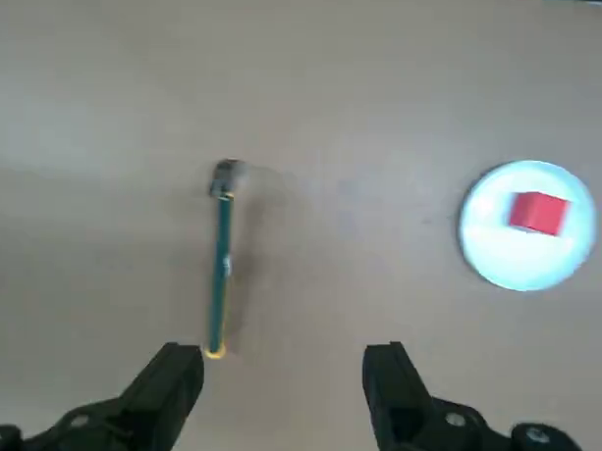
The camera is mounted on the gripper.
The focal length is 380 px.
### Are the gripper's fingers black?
Yes, the gripper's fingers are black.

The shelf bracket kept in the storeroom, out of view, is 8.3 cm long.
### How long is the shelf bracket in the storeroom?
8.3 cm

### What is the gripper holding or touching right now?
The gripper isn't holding or touching anything.

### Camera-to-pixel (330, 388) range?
approx. 57.1 centimetres

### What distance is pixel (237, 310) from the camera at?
approx. 56.5 centimetres

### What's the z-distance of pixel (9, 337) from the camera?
approx. 58.1 centimetres

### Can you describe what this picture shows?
Two black gripper fingers are over a plain, light-coloured surface with a long, thin green object that has a dark end, and a red block on a pale blue round disc.

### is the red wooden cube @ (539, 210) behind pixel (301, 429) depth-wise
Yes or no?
no

